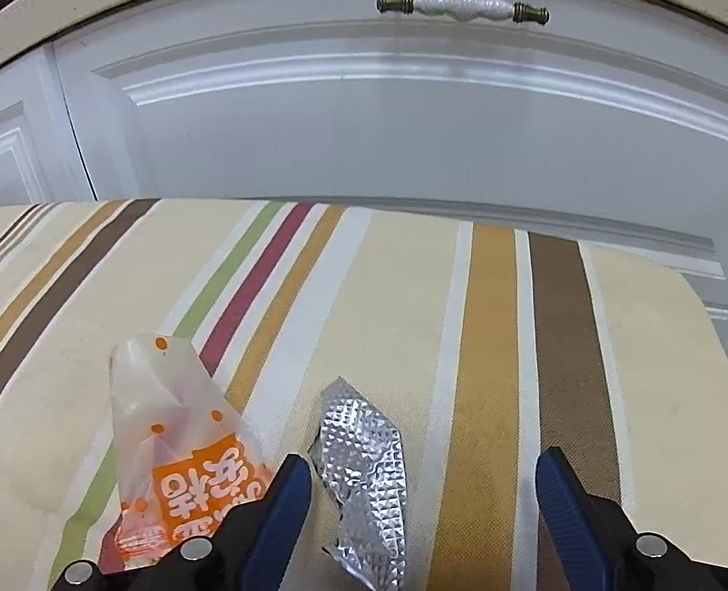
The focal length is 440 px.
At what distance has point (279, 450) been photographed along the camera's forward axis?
0.142 m

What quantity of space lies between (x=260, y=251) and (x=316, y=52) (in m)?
0.186

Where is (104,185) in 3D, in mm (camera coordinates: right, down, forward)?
(-293, -131, 416)

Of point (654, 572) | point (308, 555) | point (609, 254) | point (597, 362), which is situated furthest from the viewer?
point (609, 254)

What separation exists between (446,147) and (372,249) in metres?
0.170

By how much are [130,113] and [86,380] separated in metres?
0.302

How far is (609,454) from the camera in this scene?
0.128 m

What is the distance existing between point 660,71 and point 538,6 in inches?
4.52

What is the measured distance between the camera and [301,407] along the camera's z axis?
0.507ft

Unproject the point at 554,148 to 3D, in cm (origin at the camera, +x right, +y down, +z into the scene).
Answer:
(15.6, -13.0, 33.0)

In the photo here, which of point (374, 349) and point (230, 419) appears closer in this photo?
point (230, 419)

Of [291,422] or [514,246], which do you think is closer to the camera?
[291,422]

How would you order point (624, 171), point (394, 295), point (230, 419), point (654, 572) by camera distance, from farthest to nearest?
1. point (624, 171)
2. point (394, 295)
3. point (230, 419)
4. point (654, 572)

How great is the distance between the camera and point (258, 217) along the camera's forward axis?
26.0cm

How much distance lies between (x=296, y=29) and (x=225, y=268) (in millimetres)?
207

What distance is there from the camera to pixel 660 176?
322 millimetres

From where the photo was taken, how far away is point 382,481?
11.8 centimetres

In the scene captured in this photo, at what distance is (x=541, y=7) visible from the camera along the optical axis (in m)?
0.250

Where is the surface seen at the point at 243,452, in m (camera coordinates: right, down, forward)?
(-0.040, 0.049, 0.131)

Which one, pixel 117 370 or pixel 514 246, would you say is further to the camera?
pixel 514 246

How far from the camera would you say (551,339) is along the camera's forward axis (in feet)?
0.566

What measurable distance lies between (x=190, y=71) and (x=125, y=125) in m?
0.097

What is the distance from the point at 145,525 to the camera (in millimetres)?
108
